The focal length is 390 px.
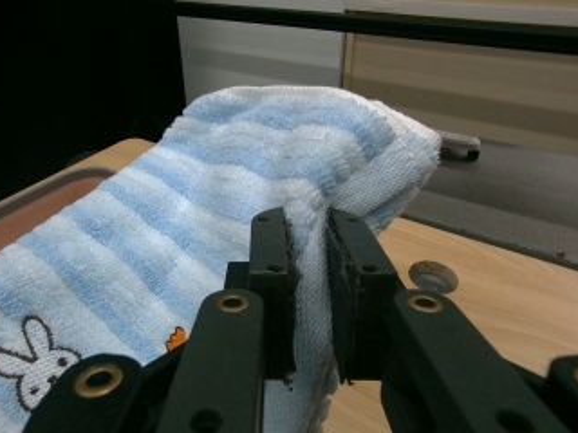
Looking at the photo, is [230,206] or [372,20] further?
[372,20]

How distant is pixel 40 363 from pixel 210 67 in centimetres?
161.3

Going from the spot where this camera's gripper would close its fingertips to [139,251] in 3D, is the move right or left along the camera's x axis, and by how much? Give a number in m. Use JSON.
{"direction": "left", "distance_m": 0.054}

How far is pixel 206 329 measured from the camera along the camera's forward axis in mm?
62

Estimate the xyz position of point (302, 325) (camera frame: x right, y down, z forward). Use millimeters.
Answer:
(3, 26, 94)

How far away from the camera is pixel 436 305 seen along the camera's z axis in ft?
0.23

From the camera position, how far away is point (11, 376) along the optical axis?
0.09m

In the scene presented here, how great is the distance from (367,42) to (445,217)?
26.60 inches

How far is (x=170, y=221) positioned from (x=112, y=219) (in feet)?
0.07

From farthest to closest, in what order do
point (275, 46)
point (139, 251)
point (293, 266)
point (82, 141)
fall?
point (82, 141)
point (275, 46)
point (139, 251)
point (293, 266)

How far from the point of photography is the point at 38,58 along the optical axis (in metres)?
1.28

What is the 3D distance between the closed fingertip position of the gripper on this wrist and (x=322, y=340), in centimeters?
3.0

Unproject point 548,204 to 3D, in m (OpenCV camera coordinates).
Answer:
(0.981, -0.045, 1.529)

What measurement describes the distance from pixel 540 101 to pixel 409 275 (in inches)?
41.31

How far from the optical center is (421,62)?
1.27 metres

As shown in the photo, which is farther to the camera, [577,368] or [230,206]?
[230,206]

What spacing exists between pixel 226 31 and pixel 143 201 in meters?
1.48

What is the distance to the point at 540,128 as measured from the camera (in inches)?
47.64

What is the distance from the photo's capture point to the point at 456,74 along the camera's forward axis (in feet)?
4.09

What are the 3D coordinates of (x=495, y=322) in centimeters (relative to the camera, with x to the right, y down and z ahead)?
(19.0, 9.8, 37.0)

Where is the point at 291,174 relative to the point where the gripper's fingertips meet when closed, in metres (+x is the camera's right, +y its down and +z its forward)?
(-0.003, -0.020, 0.010)

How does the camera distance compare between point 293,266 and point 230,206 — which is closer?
point 293,266

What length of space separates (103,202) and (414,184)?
112 millimetres

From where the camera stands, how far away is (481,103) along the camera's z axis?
1.25 meters

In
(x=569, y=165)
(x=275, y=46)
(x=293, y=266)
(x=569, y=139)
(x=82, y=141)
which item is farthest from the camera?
(x=569, y=165)

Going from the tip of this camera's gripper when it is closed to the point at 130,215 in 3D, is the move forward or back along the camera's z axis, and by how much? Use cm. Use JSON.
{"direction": "forward", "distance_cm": 3.1}

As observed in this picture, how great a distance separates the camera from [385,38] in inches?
50.46
